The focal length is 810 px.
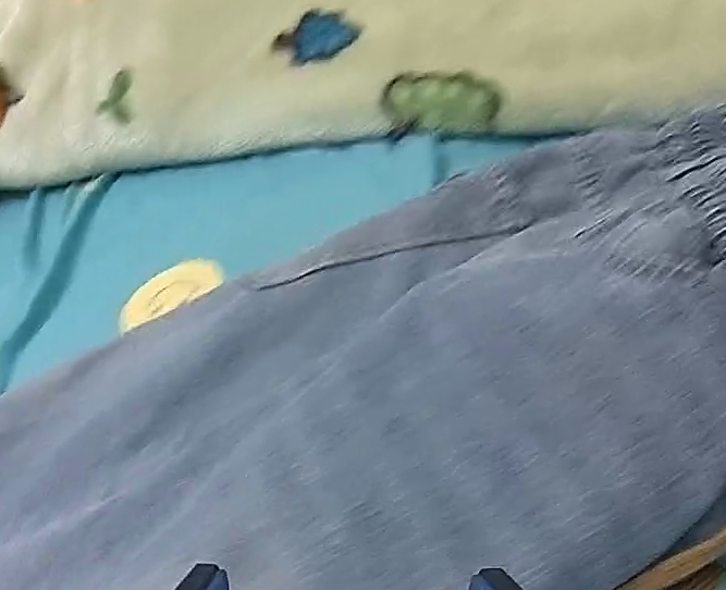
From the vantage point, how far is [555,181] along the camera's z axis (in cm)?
37.1

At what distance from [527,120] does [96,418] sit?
28.4cm

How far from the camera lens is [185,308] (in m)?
0.354

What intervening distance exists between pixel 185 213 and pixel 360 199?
11.5 cm

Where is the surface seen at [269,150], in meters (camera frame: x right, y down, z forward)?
(-0.059, -0.092, 0.509)

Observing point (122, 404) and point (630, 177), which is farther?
point (630, 177)

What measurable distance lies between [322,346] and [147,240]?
19.8 centimetres

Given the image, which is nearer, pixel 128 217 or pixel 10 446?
pixel 10 446

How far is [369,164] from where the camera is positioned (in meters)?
0.464

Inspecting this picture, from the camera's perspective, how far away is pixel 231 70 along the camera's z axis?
0.519 meters

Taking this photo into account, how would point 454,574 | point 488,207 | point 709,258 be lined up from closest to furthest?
point 454,574 → point 709,258 → point 488,207

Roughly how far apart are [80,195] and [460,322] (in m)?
0.351

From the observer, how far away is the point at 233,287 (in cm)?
35.8

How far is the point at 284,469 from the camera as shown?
9.65 inches

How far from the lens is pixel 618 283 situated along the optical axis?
0.898ft

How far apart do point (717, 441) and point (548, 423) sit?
5.2cm

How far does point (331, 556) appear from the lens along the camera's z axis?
0.220 metres

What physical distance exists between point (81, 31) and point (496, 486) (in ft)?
1.635

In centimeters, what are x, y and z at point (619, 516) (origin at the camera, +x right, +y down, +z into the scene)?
(7.1, 6.0, 21.0)

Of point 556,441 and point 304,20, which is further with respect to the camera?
point 304,20

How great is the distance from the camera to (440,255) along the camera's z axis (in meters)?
0.344

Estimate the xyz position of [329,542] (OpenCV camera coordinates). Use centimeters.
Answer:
(-1.0, 7.0, 22.3)

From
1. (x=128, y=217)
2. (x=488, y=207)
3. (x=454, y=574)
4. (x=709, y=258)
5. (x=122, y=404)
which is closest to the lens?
(x=454, y=574)
